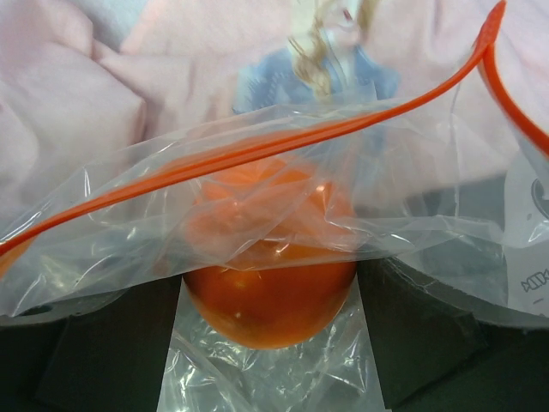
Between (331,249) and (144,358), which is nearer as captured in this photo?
(144,358)

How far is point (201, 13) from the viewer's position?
7.49 inches

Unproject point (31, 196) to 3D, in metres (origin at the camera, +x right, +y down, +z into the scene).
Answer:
(-0.121, -0.005, 0.165)

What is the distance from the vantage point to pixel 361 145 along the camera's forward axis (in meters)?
0.17

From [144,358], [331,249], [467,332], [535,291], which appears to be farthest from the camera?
[535,291]

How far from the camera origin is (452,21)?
13.1cm

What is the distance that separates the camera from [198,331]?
0.16 m

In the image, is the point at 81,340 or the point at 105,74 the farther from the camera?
the point at 105,74

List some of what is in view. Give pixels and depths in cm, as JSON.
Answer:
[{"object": "red-orange fruit", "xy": [270, 300], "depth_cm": 12.0}]

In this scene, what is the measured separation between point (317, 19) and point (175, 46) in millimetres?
88

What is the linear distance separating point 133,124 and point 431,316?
0.497 feet

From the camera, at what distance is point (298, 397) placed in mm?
156

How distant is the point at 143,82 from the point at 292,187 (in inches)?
4.32

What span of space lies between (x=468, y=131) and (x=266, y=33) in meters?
0.11

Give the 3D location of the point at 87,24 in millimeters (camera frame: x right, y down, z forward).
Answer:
(-112, -110, 199)

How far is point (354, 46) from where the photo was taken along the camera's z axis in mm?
145

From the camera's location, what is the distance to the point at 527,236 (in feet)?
0.50

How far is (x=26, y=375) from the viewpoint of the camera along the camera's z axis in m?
0.06
